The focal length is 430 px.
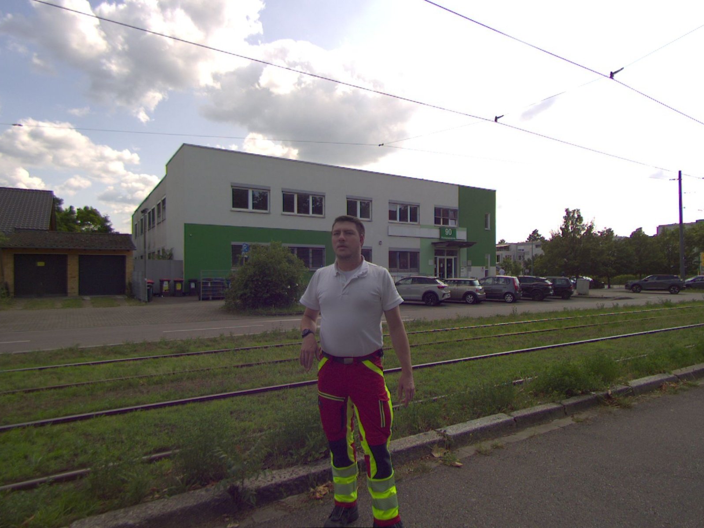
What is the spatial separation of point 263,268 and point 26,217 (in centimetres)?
1878

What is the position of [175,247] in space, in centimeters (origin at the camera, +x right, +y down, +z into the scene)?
(-1182, -109, 2892)

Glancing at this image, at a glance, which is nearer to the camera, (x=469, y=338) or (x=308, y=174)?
(x=469, y=338)

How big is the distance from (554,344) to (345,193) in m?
26.4

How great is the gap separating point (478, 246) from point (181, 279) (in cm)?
2730

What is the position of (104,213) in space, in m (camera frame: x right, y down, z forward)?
(-23.80, -4.70, 41.59)

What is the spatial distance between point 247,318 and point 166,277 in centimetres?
1361

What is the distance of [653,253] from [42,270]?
59.3 meters

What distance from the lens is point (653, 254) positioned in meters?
50.4

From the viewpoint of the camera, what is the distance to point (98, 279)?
25.0m

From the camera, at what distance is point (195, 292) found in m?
26.5

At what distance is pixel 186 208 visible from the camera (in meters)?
27.2

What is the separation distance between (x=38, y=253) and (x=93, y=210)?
68.7ft

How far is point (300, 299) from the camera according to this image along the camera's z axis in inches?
97.5

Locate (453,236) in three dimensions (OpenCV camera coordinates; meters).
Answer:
(9.33, -2.46, 39.96)

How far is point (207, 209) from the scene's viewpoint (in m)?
28.0

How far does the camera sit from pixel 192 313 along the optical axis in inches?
648

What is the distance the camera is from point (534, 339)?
29.8ft

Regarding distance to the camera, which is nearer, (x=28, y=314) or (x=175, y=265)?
(x=28, y=314)

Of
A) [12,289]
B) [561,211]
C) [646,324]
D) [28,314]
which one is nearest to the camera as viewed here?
[646,324]

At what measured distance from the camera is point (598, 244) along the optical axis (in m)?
43.0

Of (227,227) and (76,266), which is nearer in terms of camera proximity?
(76,266)

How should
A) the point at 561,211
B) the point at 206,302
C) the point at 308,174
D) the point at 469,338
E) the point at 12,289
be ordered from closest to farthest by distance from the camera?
the point at 469,338 < the point at 206,302 < the point at 12,289 < the point at 308,174 < the point at 561,211
